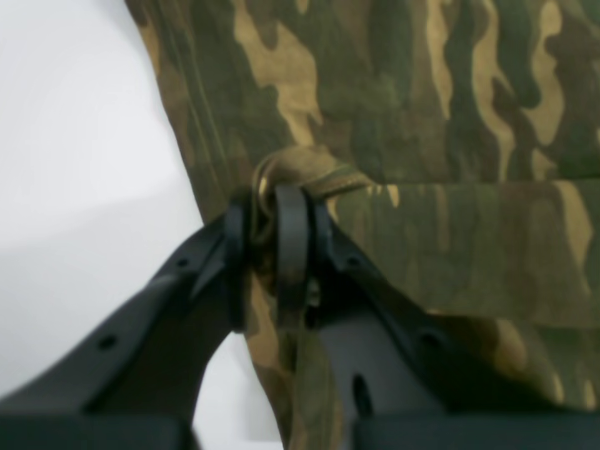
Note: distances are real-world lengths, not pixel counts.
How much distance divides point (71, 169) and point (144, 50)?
0.230 feet

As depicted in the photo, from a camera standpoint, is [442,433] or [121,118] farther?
[121,118]

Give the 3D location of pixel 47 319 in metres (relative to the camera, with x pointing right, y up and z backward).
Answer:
(-0.144, -0.054, -0.181)

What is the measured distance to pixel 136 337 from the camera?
5.8 centimetres

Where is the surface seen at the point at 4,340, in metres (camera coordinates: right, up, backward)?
(-0.180, -0.070, -0.190)

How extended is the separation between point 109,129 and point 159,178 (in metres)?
0.036

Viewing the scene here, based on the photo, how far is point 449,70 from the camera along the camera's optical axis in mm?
144

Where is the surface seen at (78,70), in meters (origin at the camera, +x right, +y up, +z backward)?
(-0.108, 0.075, -0.157)

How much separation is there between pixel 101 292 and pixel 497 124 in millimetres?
204

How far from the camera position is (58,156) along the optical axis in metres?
0.165

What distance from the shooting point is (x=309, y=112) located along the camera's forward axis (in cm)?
14.5

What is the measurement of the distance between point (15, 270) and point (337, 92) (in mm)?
200

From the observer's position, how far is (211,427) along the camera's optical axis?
170mm

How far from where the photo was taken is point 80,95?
6.24 inches

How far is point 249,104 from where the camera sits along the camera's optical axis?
151 millimetres

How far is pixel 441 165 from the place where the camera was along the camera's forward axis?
145 millimetres

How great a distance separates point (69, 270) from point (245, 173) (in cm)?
11.4

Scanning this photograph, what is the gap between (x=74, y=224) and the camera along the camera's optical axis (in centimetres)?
16.9

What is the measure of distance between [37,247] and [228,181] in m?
0.119

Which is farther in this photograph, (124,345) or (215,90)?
(215,90)

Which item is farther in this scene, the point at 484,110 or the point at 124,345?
the point at 484,110
